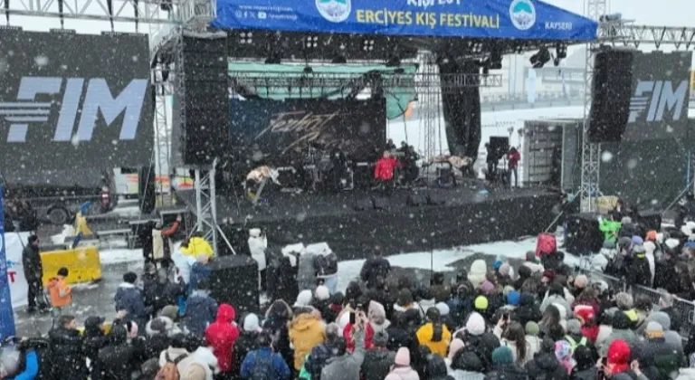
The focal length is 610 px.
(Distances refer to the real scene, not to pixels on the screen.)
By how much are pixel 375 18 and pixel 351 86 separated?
7330 millimetres

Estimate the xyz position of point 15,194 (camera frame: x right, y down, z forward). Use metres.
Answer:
(-8.18, 0.12, 15.14)

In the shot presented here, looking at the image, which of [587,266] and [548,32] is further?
[548,32]

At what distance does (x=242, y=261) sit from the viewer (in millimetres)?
8258

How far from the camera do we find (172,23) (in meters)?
9.12

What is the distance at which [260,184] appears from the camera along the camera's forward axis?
13.6 m

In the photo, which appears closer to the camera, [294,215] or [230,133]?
[294,215]

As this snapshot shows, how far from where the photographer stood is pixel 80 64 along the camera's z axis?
8406mm

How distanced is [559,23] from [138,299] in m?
10.4

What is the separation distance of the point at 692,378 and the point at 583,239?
829 cm

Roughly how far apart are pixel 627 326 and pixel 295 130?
13.0 meters

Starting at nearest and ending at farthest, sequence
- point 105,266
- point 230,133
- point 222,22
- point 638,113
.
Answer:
point 222,22 → point 105,266 → point 638,113 → point 230,133

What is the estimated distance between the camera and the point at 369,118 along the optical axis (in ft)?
59.6

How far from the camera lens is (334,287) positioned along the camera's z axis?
27.9 feet

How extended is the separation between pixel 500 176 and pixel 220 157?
10.0m

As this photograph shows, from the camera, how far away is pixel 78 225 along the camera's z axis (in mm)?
12672

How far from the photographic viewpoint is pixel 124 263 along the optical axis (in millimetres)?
11805

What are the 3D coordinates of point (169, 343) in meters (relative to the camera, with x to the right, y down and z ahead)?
(-1.41, 1.22, 4.87)

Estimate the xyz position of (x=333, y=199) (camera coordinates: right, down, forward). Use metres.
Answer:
(-0.31, 0.21, 13.56)

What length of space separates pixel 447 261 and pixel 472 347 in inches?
290

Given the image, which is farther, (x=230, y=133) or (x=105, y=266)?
(x=230, y=133)

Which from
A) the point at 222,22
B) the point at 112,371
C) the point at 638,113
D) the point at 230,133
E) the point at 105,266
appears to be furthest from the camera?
the point at 230,133

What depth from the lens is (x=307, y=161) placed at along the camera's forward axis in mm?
15922
